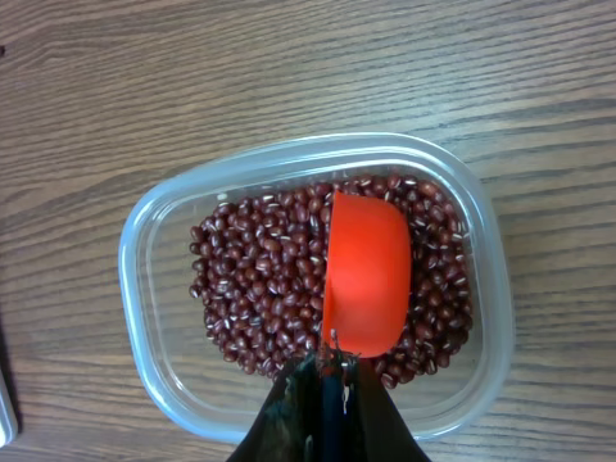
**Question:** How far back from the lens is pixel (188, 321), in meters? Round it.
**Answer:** The camera is 0.27 meters from pixel (188, 321).

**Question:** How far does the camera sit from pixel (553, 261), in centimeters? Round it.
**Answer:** I'd say 19 centimeters.

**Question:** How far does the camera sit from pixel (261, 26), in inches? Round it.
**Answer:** It's roughly 9 inches from the lens.

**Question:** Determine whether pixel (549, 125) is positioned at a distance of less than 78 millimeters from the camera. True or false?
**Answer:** False.

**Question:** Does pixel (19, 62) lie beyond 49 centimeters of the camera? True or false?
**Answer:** False.

